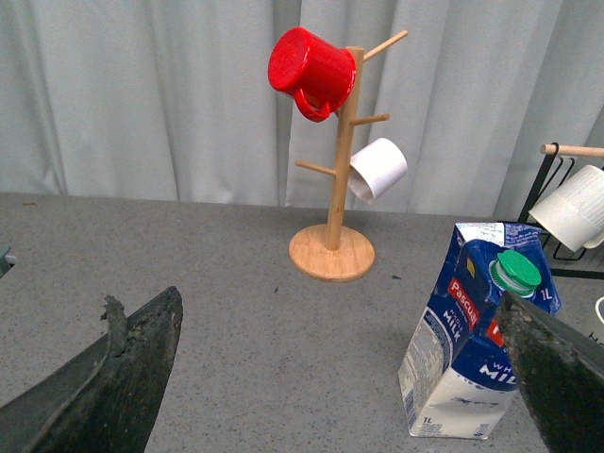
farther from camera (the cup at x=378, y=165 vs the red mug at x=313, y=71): the cup
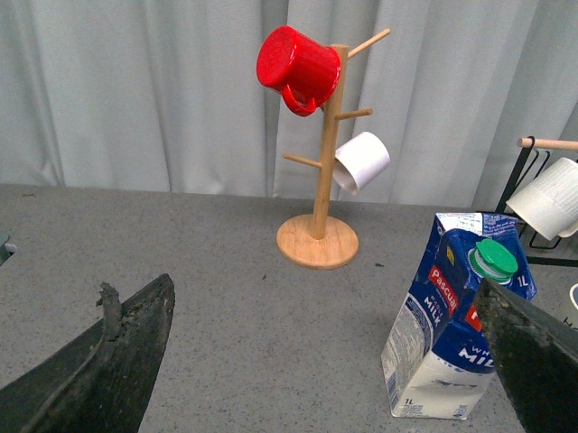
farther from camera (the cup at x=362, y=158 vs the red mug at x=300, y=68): the cup
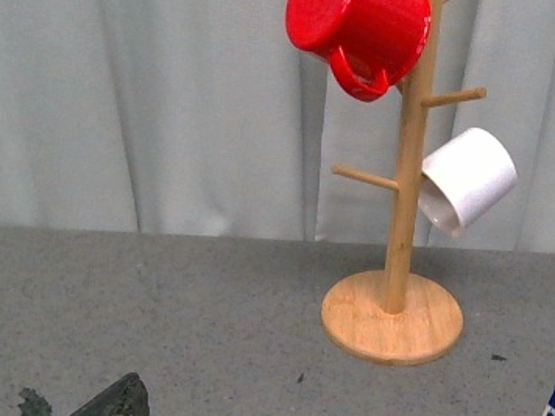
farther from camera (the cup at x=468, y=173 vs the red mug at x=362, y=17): the cup
